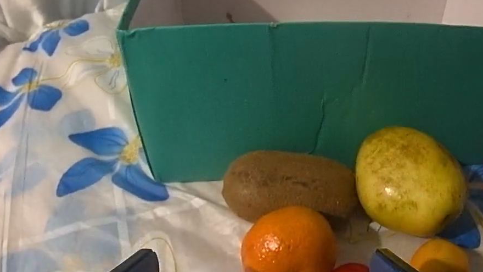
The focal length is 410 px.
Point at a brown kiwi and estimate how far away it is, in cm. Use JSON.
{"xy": [265, 181], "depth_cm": 21.8}
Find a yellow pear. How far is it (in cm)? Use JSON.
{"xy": [409, 181], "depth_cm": 19.5}
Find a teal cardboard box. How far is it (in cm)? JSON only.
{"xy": [290, 39], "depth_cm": 19.1}
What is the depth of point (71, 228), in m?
0.231
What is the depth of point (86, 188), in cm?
25.3
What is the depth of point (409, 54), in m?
0.199
